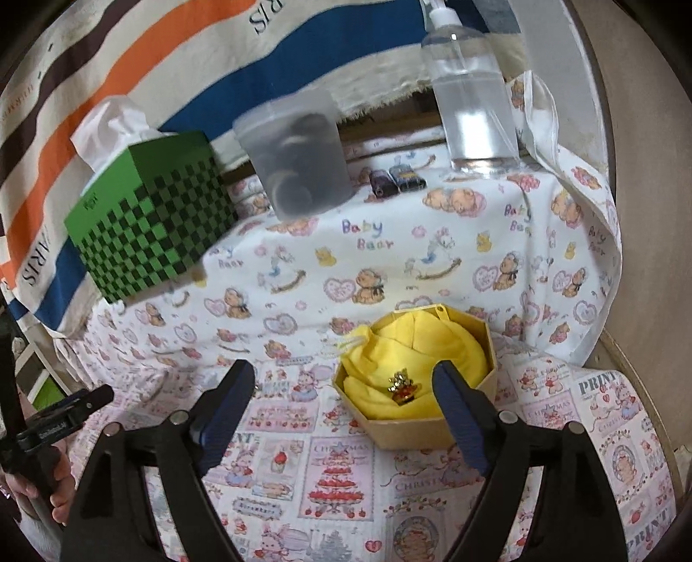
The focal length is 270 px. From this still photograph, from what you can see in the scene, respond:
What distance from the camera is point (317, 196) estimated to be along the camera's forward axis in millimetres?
213

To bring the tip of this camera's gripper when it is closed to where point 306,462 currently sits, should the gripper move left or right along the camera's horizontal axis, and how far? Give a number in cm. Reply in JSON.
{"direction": "left", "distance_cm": 3.1}

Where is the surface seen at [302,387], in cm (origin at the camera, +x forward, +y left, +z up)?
(24.9, 4.1, -9.6)

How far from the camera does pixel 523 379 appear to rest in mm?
184

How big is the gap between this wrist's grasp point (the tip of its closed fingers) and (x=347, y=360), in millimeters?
81

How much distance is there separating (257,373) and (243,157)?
0.838 feet

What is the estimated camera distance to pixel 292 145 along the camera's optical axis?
0.610 ft

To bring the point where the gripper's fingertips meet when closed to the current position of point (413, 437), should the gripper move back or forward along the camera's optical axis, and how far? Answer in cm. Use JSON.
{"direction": "forward", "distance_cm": 2.1}

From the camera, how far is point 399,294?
0.236 meters

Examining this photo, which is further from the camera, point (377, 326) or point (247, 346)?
point (247, 346)

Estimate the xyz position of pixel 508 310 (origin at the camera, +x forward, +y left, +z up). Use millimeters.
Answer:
(233, -167, -19)

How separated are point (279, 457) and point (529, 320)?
0.844 ft

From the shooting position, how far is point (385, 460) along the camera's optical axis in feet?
0.536

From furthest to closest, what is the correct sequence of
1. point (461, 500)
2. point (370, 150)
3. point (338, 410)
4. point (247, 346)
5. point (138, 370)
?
point (138, 370), point (247, 346), point (370, 150), point (338, 410), point (461, 500)

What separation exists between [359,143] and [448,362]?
260 mm

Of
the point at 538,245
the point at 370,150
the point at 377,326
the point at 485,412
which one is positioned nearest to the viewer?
the point at 485,412

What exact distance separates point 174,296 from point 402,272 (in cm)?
24.3

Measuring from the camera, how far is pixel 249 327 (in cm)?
26.8

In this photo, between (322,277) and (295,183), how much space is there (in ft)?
0.277

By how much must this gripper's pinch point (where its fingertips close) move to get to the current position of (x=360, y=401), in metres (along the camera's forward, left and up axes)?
(0.042, -0.010, -0.039)

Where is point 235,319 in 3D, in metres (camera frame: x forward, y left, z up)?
(0.263, 0.115, -0.029)

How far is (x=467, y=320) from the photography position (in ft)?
0.665

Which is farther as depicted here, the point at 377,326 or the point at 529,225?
the point at 377,326

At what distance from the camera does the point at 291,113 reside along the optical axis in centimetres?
16.8

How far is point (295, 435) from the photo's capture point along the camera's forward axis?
203 mm

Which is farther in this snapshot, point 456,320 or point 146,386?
point 146,386

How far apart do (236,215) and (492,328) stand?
33.1 cm
